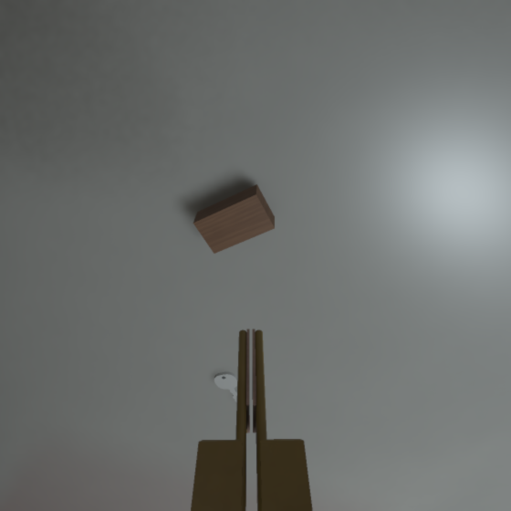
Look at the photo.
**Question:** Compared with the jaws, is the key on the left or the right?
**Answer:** Left!

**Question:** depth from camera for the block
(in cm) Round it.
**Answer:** It's about 24 cm away.

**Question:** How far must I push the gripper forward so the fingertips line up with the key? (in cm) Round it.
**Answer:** About 12 cm.

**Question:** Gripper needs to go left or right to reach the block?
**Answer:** Should be left.

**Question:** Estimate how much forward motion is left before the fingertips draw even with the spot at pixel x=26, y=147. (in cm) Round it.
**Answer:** The spot at pixel x=26, y=147 is 13 cm ahead.

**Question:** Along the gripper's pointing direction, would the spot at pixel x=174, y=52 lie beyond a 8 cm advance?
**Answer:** Yep

